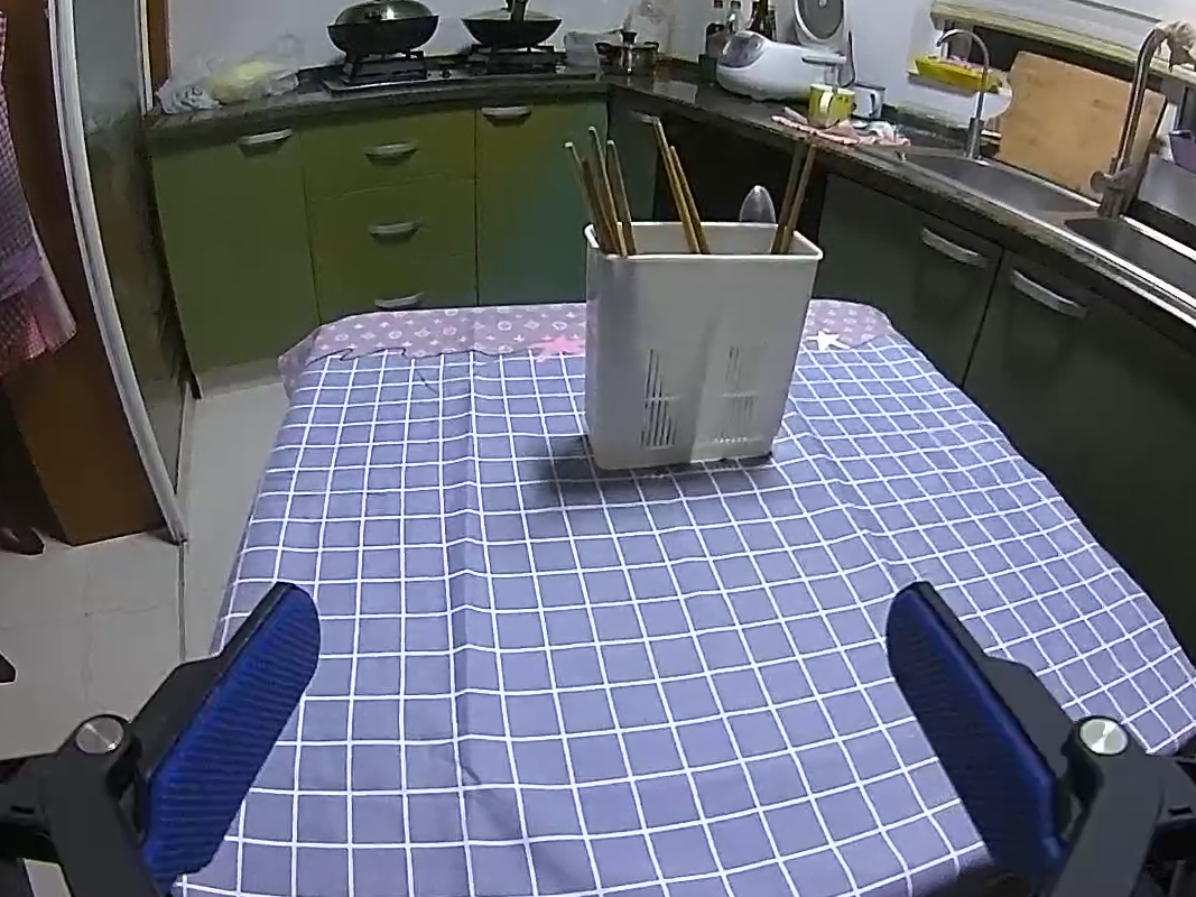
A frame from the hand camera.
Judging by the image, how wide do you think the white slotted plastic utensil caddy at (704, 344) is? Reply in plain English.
The breadth of the white slotted plastic utensil caddy at (704, 344) is about 14.4 centimetres.

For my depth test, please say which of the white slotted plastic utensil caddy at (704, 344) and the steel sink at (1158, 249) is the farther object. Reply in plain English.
From the camera's viewpoint, the farther of the white slotted plastic utensil caddy at (704, 344) and the steel sink at (1158, 249) is the steel sink.

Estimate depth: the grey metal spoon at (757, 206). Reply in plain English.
The distance from the camera to the grey metal spoon at (757, 206) is 45.9 centimetres.

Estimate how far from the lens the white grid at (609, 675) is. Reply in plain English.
Along the camera's viewing axis, the white grid at (609, 675) is 33.9 centimetres out.

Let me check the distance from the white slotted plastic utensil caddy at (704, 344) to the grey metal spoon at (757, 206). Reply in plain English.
Going straight from the white slotted plastic utensil caddy at (704, 344) to the grey metal spoon at (757, 206) covers 11.0 centimetres.

